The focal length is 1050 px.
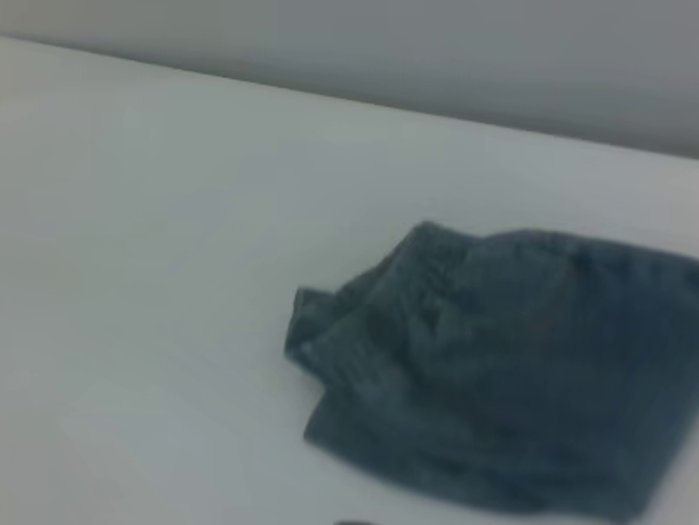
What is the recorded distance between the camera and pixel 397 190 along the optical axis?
0.859 meters

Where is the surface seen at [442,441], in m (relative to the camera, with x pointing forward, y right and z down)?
(0.695, 0.061, 0.118)

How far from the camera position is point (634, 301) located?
72.0 cm

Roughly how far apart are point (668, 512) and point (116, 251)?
1.622 feet

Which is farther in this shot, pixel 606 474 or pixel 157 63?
pixel 157 63

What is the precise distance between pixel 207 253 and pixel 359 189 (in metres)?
0.137

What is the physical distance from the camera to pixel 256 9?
3.141 ft

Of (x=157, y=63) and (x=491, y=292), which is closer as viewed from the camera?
(x=491, y=292)

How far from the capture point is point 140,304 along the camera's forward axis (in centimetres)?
85.7

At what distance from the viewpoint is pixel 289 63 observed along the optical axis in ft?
3.283

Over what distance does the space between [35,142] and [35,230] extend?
4.53 inches

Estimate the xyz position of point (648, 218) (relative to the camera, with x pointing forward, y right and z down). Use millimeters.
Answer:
(785, 215, -31)

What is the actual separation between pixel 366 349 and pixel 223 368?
125 mm

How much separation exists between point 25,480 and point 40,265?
0.701 feet

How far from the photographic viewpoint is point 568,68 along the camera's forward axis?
0.869 metres

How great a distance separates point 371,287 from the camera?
783 millimetres

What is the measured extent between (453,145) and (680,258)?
214 mm

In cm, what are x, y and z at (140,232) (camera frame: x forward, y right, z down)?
(90.6, -18.2, -2.7)

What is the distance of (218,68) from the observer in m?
1.049

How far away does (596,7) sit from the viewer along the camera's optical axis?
810 mm
